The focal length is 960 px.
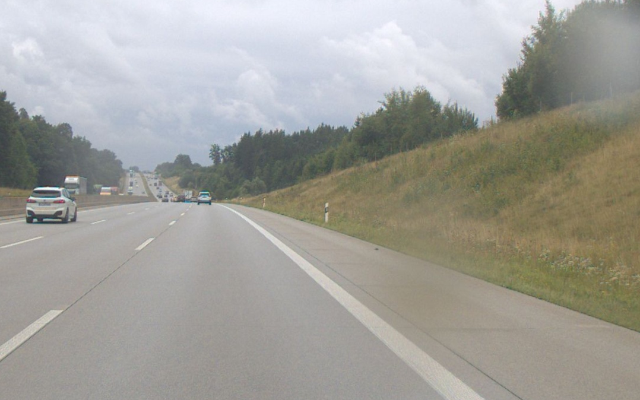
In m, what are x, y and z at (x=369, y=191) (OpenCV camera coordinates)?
(3.62, -0.61, 71.25)

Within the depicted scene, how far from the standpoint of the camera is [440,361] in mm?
8906

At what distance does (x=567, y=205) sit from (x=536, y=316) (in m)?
19.8

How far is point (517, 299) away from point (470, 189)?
1253 inches

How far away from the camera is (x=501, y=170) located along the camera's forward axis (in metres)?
47.0

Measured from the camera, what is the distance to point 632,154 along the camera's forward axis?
115ft

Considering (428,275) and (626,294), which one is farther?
(428,275)

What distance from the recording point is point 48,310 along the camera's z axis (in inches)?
465

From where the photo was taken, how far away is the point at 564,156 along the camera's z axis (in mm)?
42680

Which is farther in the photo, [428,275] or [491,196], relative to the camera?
[491,196]

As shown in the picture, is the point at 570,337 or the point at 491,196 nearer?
the point at 570,337

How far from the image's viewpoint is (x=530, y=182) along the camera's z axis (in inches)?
1566

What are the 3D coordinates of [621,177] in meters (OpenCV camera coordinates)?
(9.59, -0.68, 31.39)

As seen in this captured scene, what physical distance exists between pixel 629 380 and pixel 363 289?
7.27 m

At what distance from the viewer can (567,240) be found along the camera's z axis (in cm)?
2628

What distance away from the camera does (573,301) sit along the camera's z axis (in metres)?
13.7

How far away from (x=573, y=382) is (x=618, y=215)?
19.0 m

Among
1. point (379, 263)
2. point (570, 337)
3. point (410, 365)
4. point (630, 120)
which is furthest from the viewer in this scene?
point (630, 120)

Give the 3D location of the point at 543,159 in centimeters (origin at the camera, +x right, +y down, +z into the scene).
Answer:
(994, -172, 4364)

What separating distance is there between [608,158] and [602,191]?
6641 mm

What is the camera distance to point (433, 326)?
37.0 ft

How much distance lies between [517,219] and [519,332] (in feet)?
72.2

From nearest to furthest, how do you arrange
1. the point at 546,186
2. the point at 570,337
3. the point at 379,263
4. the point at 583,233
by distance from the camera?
the point at 570,337
the point at 379,263
the point at 583,233
the point at 546,186
